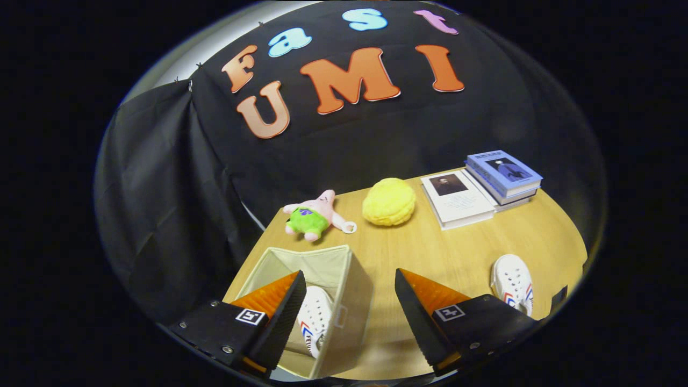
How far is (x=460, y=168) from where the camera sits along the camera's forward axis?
63.9 cm

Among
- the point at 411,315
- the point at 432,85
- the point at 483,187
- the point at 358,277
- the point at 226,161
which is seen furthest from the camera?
the point at 226,161

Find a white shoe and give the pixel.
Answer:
(314, 317)

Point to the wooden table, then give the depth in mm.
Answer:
(457, 246), 349 mm

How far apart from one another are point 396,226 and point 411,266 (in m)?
0.160

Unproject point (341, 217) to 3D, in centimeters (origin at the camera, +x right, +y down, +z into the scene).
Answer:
(-2.5, 6.3, 56.3)

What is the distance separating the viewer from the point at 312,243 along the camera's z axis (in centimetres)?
53.9

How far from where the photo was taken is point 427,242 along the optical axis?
39.7cm

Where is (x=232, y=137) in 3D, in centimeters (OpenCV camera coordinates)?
(-63.5, -39.4, 75.2)

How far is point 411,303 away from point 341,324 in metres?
0.131

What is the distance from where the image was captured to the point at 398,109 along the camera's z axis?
0.604 metres

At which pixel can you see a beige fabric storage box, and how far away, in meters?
(351, 280), 0.229 meters

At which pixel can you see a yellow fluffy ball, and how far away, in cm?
(388,201), 44.9 cm

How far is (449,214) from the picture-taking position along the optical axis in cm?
40.6

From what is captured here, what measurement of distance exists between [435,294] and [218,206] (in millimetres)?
1056

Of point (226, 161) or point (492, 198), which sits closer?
point (492, 198)

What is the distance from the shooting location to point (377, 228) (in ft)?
1.663

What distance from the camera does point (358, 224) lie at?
554mm

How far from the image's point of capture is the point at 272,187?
0.913m

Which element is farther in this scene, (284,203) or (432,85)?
(284,203)

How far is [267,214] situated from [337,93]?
0.883 m
